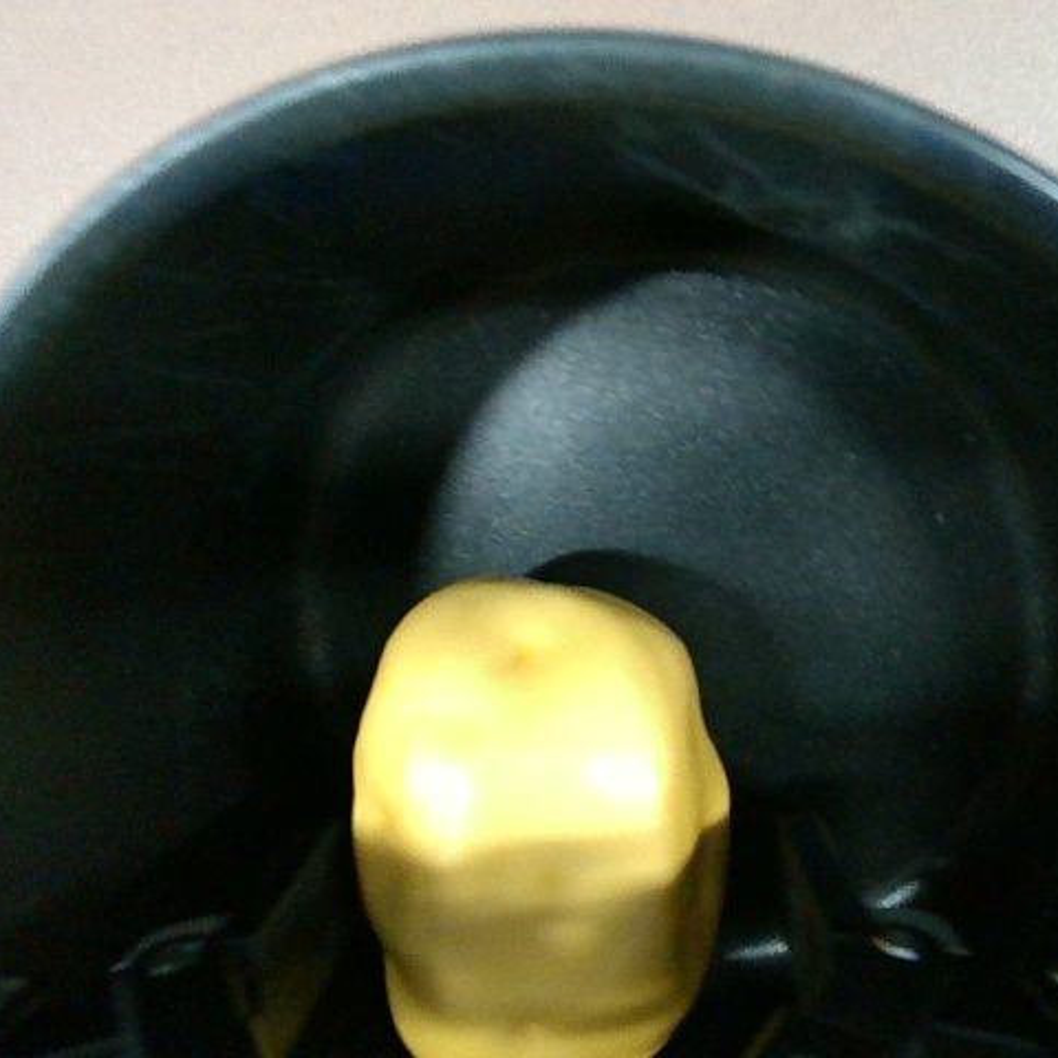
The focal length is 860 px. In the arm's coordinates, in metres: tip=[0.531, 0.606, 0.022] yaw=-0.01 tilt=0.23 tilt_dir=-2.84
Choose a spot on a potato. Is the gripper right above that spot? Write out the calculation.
Potato: pixel (536, 816)
Spot straight below the gripper: (564, 842)
Error right in the picture ~ 0.007 m, ignoring height (the point only appears left of the landing spot because of the viewpoint)
Error up in the picture ~ 0.026 m
Picture right, in the arm's axes = (cos(yaw), sin(yaw)) = (cos(-0.01), sin(-0.01)) = (1.000, -0.010)
Picture up, in the arm's axes = (-sin(yaw), cos(yaw)) = (0.010, 1.000)
Move = error right * picture right + error up * picture up = 0.007 * (1.000, -0.010) + 0.026 * (0.010, 1.000) = (0.007, 0.026) m
New position = tip + move = (0.531, 0.606) + (0.007, 0.026) = (0.538, 0.632) m
Length of the move = sqrt(0.007**2 + 0.026**2) = 0.027 m
Lined up (within 0.02 m)? 0.027 >= 0.02, so no
